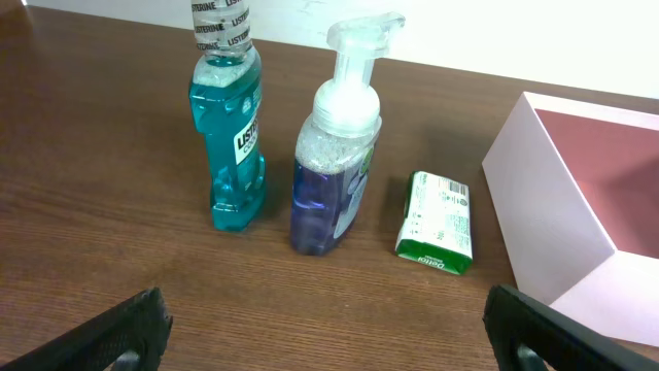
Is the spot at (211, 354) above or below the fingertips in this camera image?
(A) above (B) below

B

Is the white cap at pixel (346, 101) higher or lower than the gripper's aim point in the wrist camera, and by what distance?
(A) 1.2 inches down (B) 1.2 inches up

B

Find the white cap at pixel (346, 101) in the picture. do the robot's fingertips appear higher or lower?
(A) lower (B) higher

A

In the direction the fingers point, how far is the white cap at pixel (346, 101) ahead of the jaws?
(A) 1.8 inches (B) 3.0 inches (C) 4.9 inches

C

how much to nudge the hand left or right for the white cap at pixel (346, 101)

0.4 inches right.

